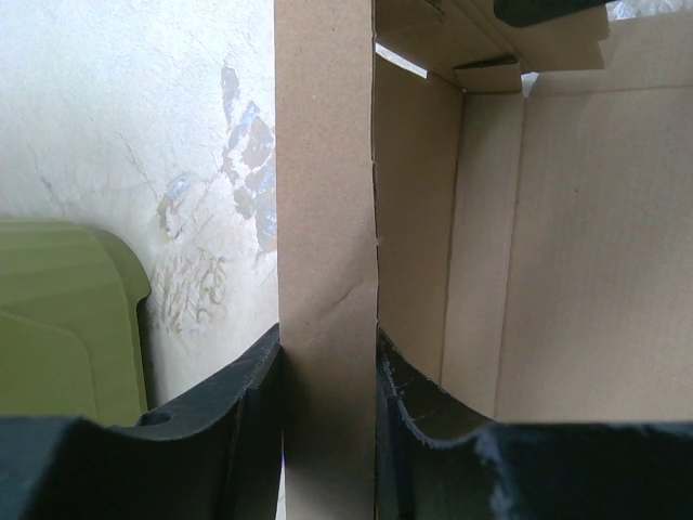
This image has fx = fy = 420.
What's the depth of the spot at (332, 75) in this frame? Tell me briefly.

I'd say 99 millimetres.

What's the additional depth of the spot at (212, 261) compared with the spot at (444, 332)? Tell me briefly.

Approximately 53 millimetres.

I want to know how far the spot at (72, 286) is from the camera. Tell me briefly.

It's 245 millimetres away.

What's the depth of the spot at (302, 413) in this frame? Tell me briefly.

118 millimetres from the camera.

Is it the spot at (210, 424) or the spot at (533, 116) that's closer to the camera? Tell me briefly.

The spot at (210, 424) is closer.

